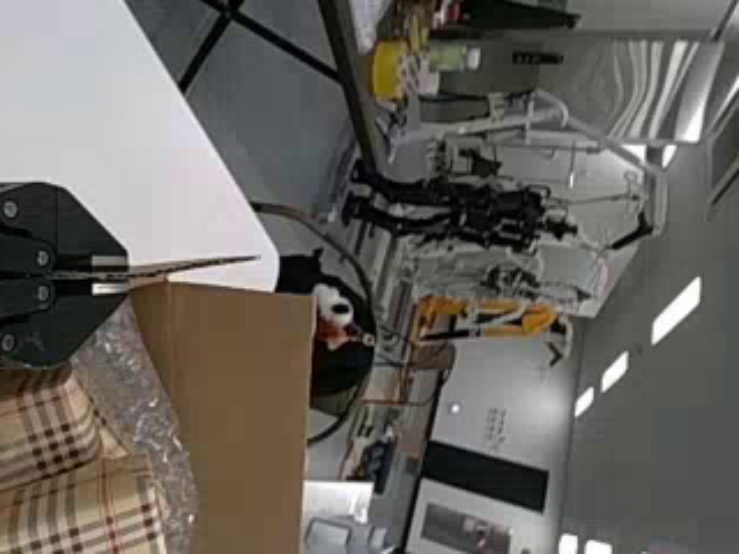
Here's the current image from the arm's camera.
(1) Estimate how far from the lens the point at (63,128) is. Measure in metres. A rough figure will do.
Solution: 0.3 metres
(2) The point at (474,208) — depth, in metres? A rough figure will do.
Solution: 2.9 metres
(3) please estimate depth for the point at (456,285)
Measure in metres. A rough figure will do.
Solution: 4.9 metres
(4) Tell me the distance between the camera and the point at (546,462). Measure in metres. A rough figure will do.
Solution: 8.7 metres
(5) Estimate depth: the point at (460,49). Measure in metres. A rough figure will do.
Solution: 1.2 metres
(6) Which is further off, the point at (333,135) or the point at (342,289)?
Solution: the point at (333,135)
